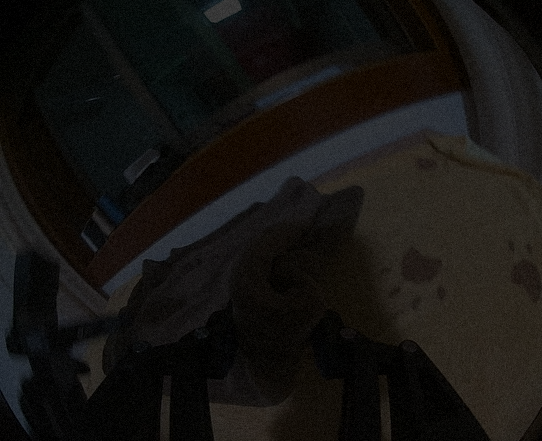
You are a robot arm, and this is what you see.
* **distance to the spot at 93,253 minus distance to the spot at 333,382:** 51 centimeters
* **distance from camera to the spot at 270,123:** 39 centimeters
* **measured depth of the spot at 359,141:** 40 centimeters
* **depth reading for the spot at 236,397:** 13 centimeters
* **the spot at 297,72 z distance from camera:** 35 centimeters
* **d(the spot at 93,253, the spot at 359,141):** 101 centimeters
